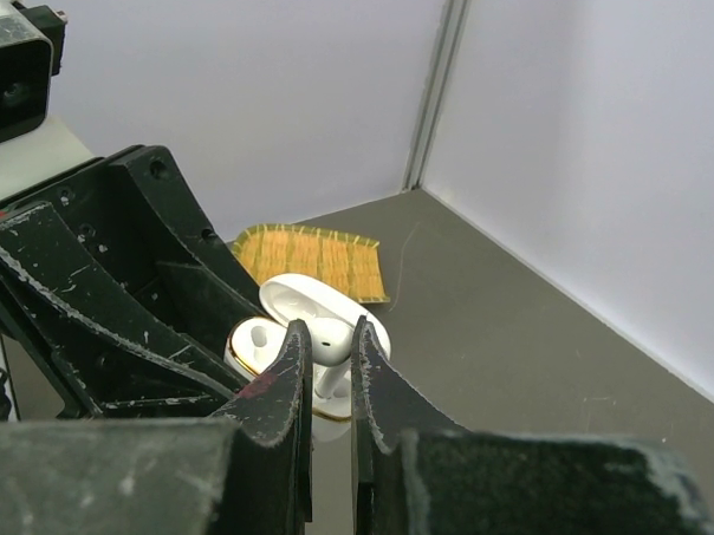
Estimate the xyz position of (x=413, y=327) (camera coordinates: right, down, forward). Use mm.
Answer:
(75, 81, 621)

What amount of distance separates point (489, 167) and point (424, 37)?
9.55 inches

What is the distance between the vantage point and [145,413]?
17.1 centimetres

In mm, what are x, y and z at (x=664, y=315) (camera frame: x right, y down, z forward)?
(430, 68, 646)

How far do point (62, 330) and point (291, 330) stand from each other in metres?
0.085

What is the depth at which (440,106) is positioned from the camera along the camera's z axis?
2.803 feet

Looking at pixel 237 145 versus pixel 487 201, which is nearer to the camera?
pixel 237 145

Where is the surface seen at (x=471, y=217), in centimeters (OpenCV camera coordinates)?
(21.1, -9.2, 86.4)

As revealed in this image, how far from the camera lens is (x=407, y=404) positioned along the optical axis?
0.085 metres

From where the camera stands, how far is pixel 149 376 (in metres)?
0.167

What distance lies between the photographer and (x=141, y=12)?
1.652ft

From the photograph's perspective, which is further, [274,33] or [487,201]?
[487,201]

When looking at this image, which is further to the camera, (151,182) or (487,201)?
(487,201)

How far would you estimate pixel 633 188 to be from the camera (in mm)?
633

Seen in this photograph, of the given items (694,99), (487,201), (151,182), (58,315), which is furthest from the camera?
(487,201)

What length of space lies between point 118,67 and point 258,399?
565mm

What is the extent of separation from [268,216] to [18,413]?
45.4cm

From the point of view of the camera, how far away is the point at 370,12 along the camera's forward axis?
677 millimetres

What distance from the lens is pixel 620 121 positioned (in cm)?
62.3

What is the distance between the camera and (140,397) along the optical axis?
0.565 ft

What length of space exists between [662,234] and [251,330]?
0.641 meters

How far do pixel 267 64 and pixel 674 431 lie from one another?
2.275ft

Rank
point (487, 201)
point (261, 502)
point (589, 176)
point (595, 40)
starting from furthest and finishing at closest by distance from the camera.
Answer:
1. point (487, 201)
2. point (589, 176)
3. point (595, 40)
4. point (261, 502)
